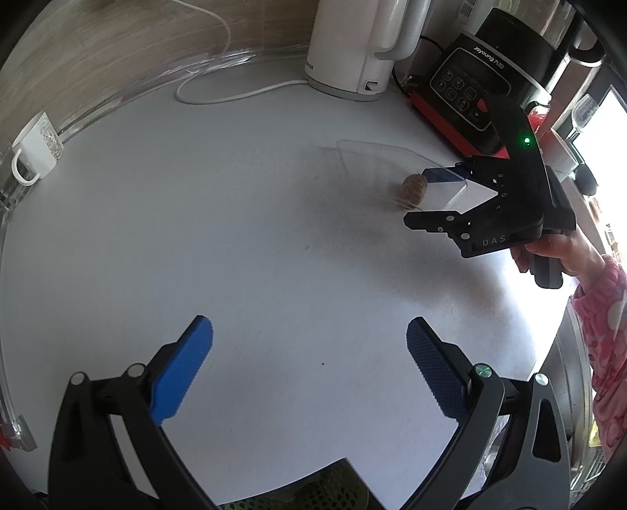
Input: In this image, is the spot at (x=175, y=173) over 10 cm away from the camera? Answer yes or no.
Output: Yes
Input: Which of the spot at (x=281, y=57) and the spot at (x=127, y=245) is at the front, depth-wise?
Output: The spot at (x=127, y=245)
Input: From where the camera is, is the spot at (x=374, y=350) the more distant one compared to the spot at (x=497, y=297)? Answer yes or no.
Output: No
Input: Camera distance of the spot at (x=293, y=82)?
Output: 31.7 cm
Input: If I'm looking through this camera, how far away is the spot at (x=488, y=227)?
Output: 14.5 cm
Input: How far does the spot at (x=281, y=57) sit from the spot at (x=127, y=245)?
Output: 45.9 cm
